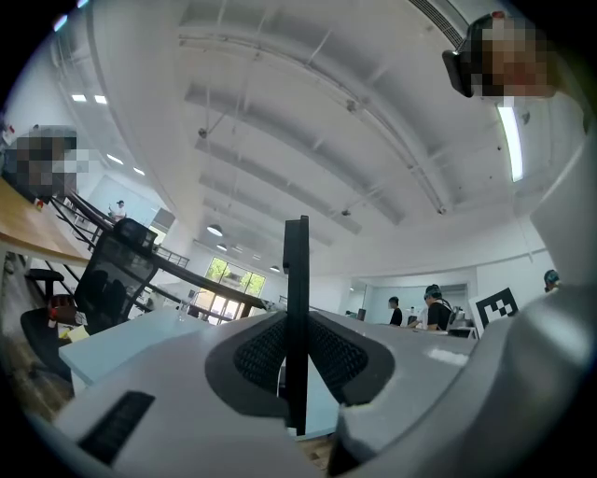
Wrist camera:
Prompt: Out of pixel [235, 155] and pixel [203, 169], which one is the farther away? Return JSON.
Response: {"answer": "pixel [203, 169]"}

Prompt: When you look at this picture and think about how far things are from the camera, which would you say is nearer, pixel [401, 197] or pixel [388, 235]? Return JSON.
Response: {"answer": "pixel [401, 197]"}

Prompt: Give me the depth of pixel [360, 186]. (Unit: metres) Return JSON.
Response: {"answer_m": 3.00}

Prompt: Along the viewing direction, how far away is pixel [187, 165], in metres? Return JSON.
Response: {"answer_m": 3.51}

Prompt: Please verify whether the lens is less than 6 m from pixel [333, 216]. Return JSON.
Response: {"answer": true}

